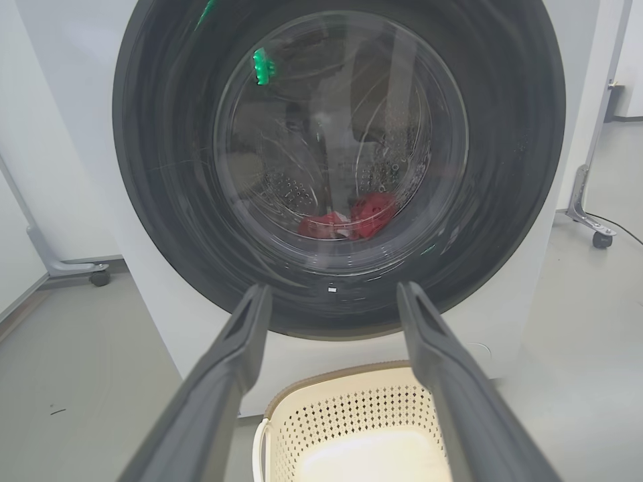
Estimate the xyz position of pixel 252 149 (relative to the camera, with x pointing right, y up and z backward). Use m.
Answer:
(-0.083, 0.109, -0.392)

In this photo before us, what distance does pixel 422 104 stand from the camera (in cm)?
36.9

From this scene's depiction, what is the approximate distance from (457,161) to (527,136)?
7.6cm

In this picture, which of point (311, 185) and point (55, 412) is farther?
point (55, 412)

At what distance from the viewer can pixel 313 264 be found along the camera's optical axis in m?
0.434

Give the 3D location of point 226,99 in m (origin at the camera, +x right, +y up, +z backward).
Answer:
(-0.100, 0.148, -0.340)

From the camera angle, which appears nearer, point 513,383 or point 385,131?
point 385,131

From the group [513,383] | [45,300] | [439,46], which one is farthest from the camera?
[45,300]

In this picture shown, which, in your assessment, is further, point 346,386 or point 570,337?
point 570,337

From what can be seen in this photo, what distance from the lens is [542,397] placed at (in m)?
0.557

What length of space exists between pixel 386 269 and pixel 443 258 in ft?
0.232

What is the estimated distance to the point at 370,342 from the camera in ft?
1.611

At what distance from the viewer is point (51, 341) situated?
2.681 feet

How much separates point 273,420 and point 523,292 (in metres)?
0.394

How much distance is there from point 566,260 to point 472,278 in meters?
0.745

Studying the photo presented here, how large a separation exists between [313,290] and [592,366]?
0.587m

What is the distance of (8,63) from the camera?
73.1cm

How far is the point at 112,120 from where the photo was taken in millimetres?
297

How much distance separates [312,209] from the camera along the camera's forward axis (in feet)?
1.541

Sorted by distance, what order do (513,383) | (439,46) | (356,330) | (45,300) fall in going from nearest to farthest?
(439,46)
(356,330)
(513,383)
(45,300)

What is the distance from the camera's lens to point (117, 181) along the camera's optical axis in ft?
1.153

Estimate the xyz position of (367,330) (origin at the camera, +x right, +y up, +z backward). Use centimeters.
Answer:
(5.9, -11.7, -42.8)

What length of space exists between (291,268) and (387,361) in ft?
0.747
